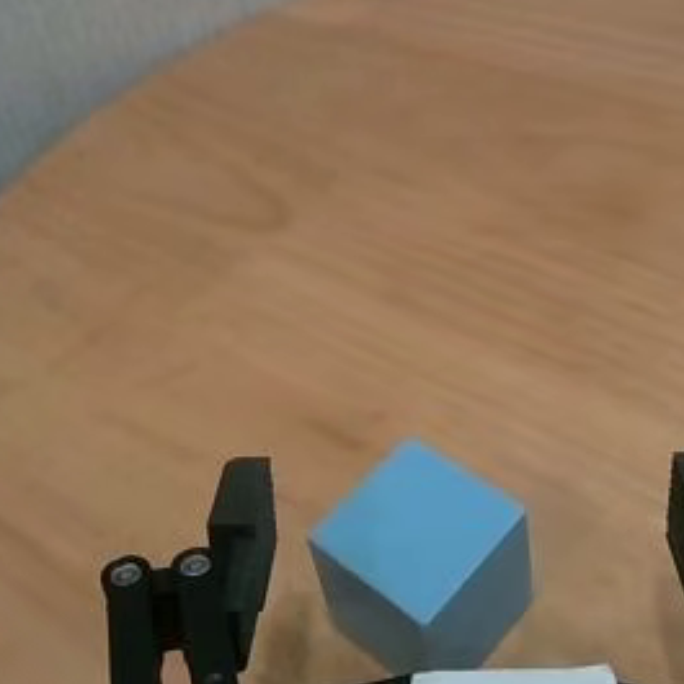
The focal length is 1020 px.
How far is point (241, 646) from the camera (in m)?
0.14
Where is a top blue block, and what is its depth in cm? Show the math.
Location: (416, 527)
Opposite edges: (367, 581), (465, 470)
Apparent size = √((465 − 367)² + (581 − 470)²) = 148 px
Real size ≈ 2.8 cm
Distance = focal length × real size / apparent size = 1020 × 2.8 / 148 = 19.3 cm
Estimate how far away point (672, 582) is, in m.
0.21
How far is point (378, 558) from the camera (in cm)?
18.3
